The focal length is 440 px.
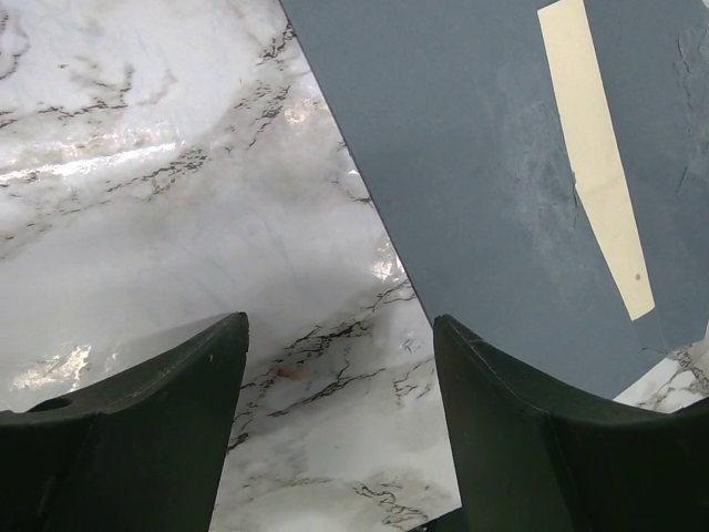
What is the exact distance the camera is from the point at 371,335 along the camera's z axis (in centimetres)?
16.9

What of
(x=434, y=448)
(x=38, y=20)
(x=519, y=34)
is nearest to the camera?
(x=38, y=20)

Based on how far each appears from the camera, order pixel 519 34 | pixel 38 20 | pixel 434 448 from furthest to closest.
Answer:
1. pixel 434 448
2. pixel 519 34
3. pixel 38 20

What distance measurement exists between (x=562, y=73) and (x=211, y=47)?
0.447 feet

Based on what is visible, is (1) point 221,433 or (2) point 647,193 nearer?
(1) point 221,433

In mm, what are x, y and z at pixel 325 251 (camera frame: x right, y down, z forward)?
(-12, -7, 158)

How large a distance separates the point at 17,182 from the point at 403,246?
12.5cm

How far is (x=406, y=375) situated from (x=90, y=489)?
129 mm

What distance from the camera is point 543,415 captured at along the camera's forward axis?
2.61 inches

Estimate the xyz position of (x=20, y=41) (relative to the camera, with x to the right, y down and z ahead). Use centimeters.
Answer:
(-9.4, -6.4, 12.0)

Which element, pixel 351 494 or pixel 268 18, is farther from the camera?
pixel 351 494

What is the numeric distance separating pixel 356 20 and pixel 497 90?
0.199 feet

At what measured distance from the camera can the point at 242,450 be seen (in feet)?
0.529

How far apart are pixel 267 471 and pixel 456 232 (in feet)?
0.390

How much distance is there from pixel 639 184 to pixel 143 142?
20.3 cm

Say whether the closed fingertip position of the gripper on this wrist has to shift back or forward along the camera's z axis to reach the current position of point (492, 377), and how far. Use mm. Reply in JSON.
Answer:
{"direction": "back", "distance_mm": 59}

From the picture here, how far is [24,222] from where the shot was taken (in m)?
0.128

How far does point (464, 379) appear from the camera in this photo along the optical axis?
11.0cm

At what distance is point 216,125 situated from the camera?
0.139 metres

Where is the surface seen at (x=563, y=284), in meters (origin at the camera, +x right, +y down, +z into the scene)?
(0.092, 0.006, 0.193)

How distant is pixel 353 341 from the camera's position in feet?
0.550

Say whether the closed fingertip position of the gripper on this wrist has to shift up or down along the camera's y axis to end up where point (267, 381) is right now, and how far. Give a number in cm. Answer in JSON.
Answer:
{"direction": "down", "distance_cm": 2.2}

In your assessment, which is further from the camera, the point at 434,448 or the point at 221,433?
the point at 434,448

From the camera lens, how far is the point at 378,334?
0.170 metres

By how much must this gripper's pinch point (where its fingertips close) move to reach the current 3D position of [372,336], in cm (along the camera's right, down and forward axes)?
(1.2, 0.7, 2.0)

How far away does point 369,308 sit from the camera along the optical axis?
6.58 inches

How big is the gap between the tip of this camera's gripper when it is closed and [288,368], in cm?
2.9
